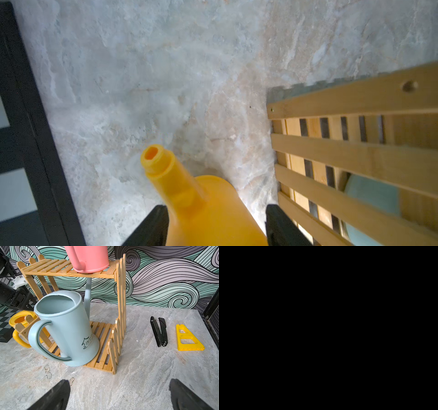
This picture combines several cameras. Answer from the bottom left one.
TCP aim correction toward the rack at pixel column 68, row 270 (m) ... left: 0.134, up: 0.085
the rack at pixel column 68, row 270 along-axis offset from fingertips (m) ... 0.252
